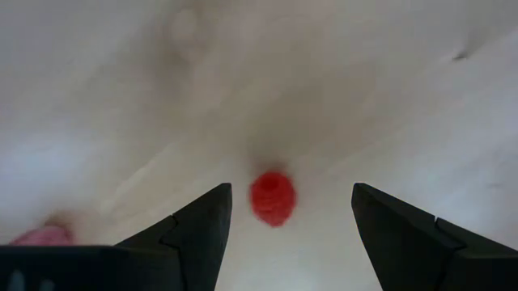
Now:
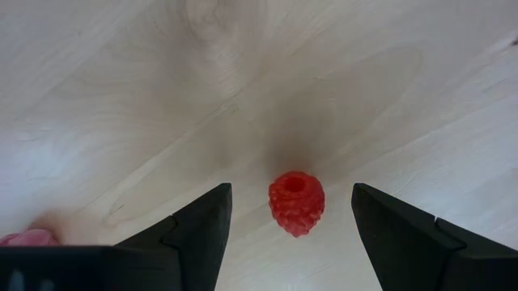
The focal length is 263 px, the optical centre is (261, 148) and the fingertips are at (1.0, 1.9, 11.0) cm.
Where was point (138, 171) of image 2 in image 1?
[136, 174]
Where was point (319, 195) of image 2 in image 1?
[291, 192]
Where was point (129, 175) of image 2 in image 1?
[128, 177]
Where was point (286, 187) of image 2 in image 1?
[262, 186]
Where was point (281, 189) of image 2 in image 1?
[258, 188]
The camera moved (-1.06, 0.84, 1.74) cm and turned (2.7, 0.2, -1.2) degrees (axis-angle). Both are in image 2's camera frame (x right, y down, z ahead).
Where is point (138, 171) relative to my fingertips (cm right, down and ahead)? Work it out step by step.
Match in image 1: (136, 174)
Lens distortion: small
Corrected for the turn = (136, 174) rotated by (-2.7, -0.2, 1.2) degrees = (134, 184)
Shift in y = 184 − 171 = 13 px
Pixels from centre = 184 − 148 = 36 px
Depth = (focal length × move down − pixels from centre × move ahead) / shift = (263 × 0.84 − 36 × 1.74) / 13 = (220.92 − 62.64) / 13 = 158.28 / 13 = 12.2 cm
Right of the camera = (x − centre x) × depth / focal length = (138 − 261) × 12.2 / 263 = -5.7 cm
Down from the camera = (y − centre y) × depth / focal length = (171 − 148) × 12.2 / 263 = 1.1 cm
From the fingertips = (right, down, depth) − fingertips = (-5.7, 1.1, 12.2) − (1.0, 1.9, 11.0) = (-6.7, -0.8, 1.2) cm
Between the fingers? no
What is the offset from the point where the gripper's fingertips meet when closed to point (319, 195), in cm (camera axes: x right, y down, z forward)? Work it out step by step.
Match in image 1: (291, 192)
Lens distortion: small
Corrected for the turn = (291, 192) rotated by (-2.7, -0.2, 1.2) degrees = (289, 205)
Shift in x = 289 − 319 = -30 px
Pixels from centre = 289 − 261 = 28 px
Depth = (focal length × move right − pixels from centre × move ahead) / shift = (263 × (-1.06) − 28 × 1.74) / (-30) = (-278.78 − 48.72) / (-30) = -327.5 / (-30) = 10.9 cm
Right of the camera = (x − centre x) × depth / focal length = (319 − 261) × 10.9 / 263 = 2.4 cm
Down from the camera = (y − centre y) × depth / focal length = (195 − 148) × 10.9 / 263 = 1.9 cm
From the fingertips = (right, down, depth) − fingertips = (2.4, 1.9, 10.9) − (1.0, 1.9, 11.0) = (1.4, 0.0, -0.1) cm
Between the fingers? yes
